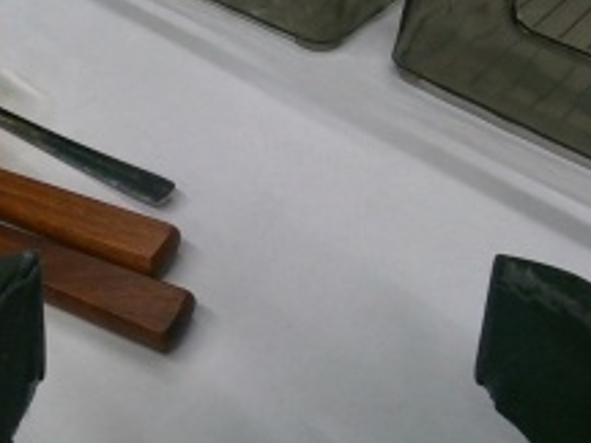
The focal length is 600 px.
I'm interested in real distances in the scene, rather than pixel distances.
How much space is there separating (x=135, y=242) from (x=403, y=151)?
0.300ft

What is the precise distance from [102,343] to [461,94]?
0.142m

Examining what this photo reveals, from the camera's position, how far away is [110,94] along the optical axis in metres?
0.206

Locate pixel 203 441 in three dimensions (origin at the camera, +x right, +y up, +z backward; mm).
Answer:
(-21, -49, -130)

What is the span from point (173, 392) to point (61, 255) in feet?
0.151

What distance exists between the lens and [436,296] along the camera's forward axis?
0.161 m

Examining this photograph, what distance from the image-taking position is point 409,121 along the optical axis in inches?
8.12

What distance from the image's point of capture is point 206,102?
8.11 inches

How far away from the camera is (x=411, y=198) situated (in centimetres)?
18.4

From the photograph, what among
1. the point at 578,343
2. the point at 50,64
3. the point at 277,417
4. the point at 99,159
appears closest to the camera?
the point at 578,343

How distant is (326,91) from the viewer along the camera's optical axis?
0.214 meters

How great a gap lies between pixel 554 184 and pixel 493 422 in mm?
83

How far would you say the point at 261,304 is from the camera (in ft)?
0.507

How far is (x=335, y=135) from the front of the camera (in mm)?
199

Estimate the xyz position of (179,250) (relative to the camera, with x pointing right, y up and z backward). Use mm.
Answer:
(-33, -8, -164)

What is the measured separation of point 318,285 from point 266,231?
23mm

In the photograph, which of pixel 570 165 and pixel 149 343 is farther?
pixel 570 165

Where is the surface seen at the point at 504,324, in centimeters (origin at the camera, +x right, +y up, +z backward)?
(3.1, -1.5, -9.4)

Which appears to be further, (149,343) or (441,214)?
(441,214)

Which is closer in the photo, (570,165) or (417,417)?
(417,417)

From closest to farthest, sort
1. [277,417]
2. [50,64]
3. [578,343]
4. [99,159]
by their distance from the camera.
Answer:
[578,343] → [277,417] → [99,159] → [50,64]

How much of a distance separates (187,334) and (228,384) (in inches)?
0.66

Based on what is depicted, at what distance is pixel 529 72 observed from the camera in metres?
0.190
